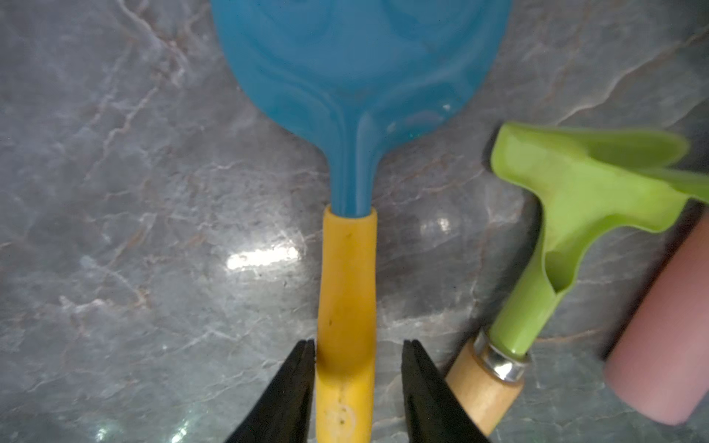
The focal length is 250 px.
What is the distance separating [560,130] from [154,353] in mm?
184

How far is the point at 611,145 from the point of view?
0.08 meters

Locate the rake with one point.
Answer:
(350, 230)

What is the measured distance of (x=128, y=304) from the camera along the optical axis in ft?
0.34

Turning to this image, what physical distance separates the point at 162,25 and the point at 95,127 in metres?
0.04

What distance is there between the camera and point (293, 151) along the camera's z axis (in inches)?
3.20

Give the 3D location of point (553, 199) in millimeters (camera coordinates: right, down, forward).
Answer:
(67, -5, 84)

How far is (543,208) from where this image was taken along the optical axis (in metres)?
0.09

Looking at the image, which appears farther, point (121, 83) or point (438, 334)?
point (438, 334)

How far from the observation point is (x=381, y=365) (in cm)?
12.1

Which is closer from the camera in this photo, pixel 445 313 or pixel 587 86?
pixel 587 86

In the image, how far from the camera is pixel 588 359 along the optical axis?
12.1cm

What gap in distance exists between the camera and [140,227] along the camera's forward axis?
0.300 feet

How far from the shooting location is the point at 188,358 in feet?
0.39

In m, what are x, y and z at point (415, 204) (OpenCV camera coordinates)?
(0.021, -0.004, 0.089)

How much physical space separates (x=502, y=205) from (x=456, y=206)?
0.02m

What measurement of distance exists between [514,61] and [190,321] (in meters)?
0.15
